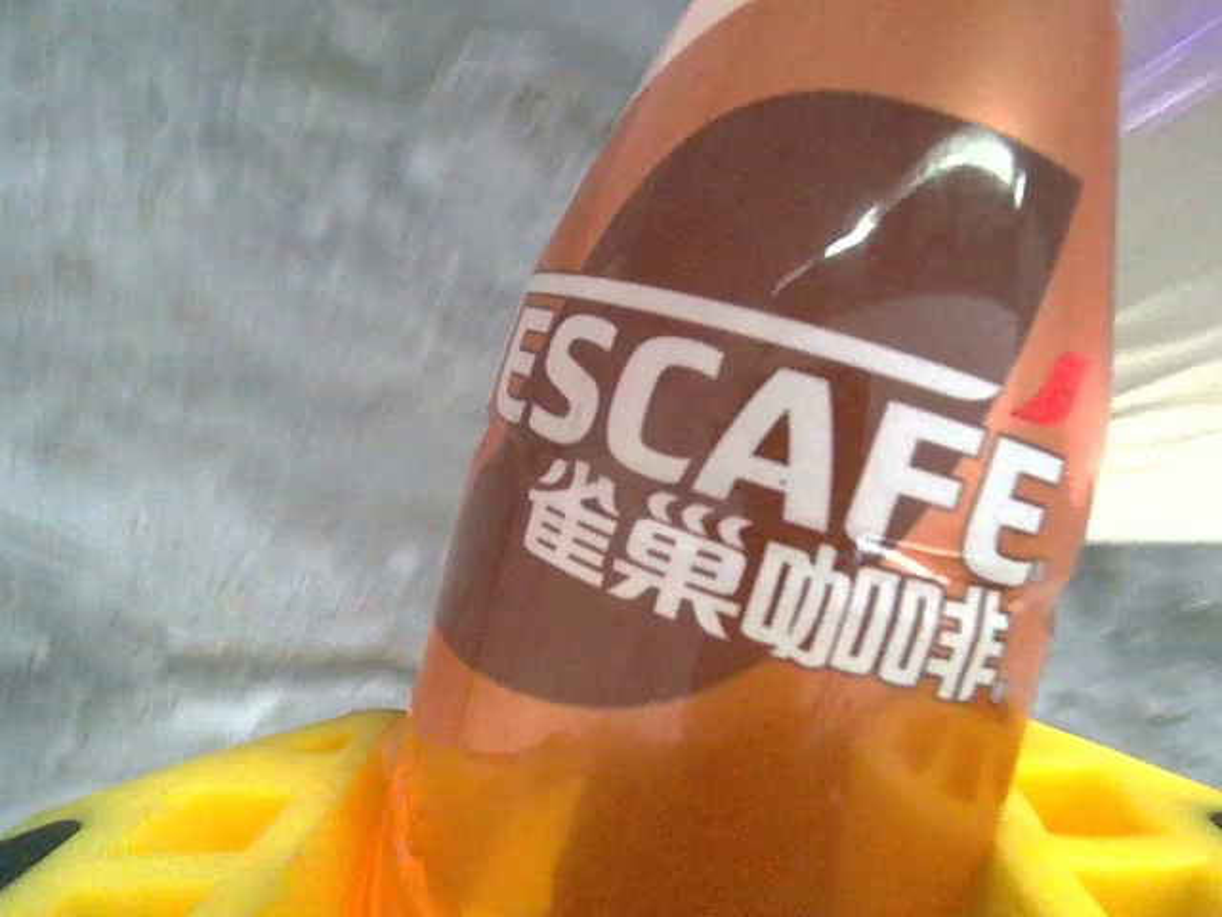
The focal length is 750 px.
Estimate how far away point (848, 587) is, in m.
0.060
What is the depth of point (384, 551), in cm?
29.5
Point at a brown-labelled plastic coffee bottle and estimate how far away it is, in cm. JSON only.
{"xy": [778, 505], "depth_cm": 6.1}
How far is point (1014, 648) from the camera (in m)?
0.063
